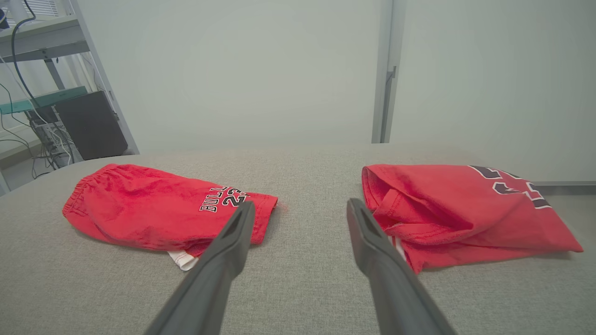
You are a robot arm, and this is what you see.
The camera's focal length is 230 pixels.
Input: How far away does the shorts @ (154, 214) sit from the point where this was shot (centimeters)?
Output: About 28.7 centimetres.
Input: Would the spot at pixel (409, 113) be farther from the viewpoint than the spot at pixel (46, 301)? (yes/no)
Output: Yes.
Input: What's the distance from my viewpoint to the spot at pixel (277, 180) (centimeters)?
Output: About 38.7 centimetres.
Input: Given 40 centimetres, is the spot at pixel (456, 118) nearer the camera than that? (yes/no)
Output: No.
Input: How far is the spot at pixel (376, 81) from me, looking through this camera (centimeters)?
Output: About 74.4 centimetres.
